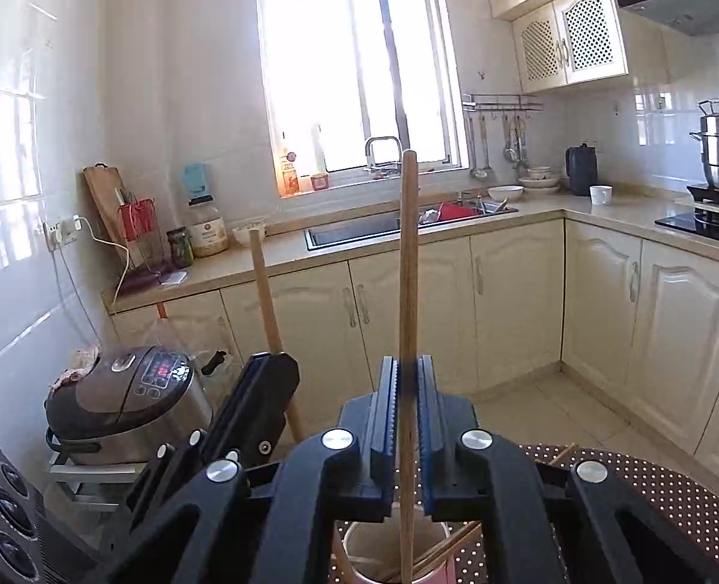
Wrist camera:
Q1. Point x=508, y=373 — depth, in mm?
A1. Roughly 1444 millimetres from the viewpoint.

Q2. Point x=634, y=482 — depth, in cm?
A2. The depth is 29.5 centimetres.

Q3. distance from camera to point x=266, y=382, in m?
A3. About 0.117 metres.

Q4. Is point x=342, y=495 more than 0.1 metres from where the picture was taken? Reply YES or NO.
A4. NO

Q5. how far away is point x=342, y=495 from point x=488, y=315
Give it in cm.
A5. 135.1 centimetres or so.

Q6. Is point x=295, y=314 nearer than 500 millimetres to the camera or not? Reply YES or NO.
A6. NO

